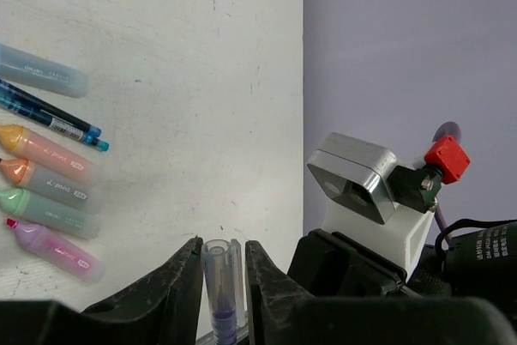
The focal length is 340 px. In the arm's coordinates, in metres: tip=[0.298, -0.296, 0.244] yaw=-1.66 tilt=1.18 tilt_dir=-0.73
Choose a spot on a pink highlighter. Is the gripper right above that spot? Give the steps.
Pink highlighter: at (39, 240)
Where the gripper would land: (11, 221)
Error right in the image ≈ 0.019 m
Error up in the image ≈ -0.017 m
Image right, in the arm's axes = (cos(yaw), sin(yaw)) = (cos(-1.66), sin(-1.66)) = (-0.089, -0.996)
Image up, in the arm's axes = (-sin(yaw), cos(yaw)) = (0.996, -0.089)
Move = error right × image right + error up × image up = 0.019 × (-0.089, -0.996) + (-0.017) × (0.996, -0.089) = (-0.019, -0.017) m
New position = tip + move = (0.298, -0.296) + (-0.019, -0.017) = (0.279, -0.313) m
Length of the move = √((-0.019)² + (-0.017)²) = 0.025 m
Lined up (within 0.02 m)? 0.025 ≥ 0.02, so no
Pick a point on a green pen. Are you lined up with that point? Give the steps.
Green pen: at (18, 202)
Where the gripper would land: (11, 221)
Error right in the image ≈ 0.003 m
Error up in the image ≈ 0.016 m
Image right, in the arm's axes = (cos(yaw), sin(yaw)) = (cos(-1.66), sin(-1.66)) = (-0.089, -0.996)
Image up, in the arm's axes = (-sin(yaw), cos(yaw)) = (0.996, -0.089)
Move = error right × image right + error up × image up = 0.003 × (-0.089, -0.996) + 0.016 × (0.996, -0.089) = (0.016, -0.004) m
New position = tip + move = (0.298, -0.296) + (0.016, -0.004) = (0.314, -0.300) m
Length of the move = √(0.016² + (-0.004)²) = 0.016 m
Lined up (within 0.02 m)? 0.016 < 0.02, so yes
